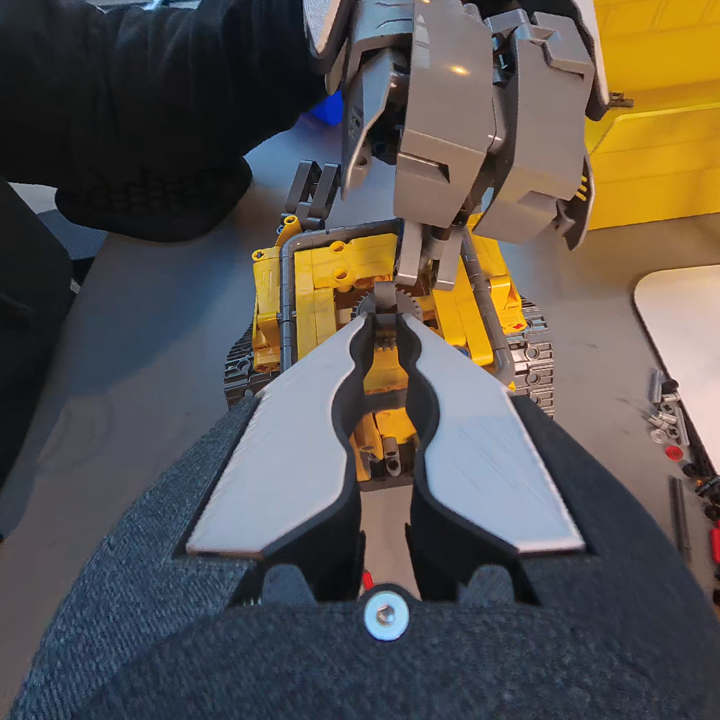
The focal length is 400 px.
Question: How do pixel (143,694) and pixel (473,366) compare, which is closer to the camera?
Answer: pixel (143,694)

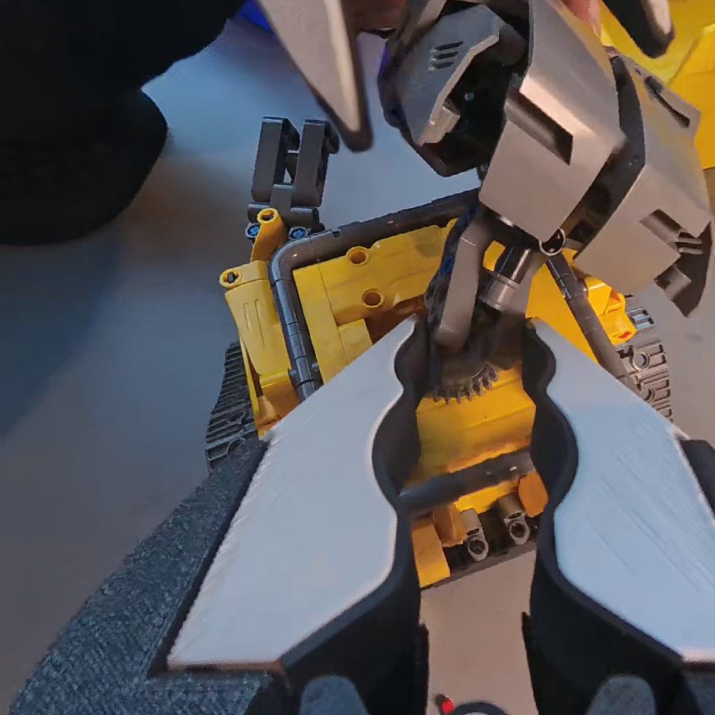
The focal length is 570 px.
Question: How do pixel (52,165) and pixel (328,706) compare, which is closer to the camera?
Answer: pixel (328,706)

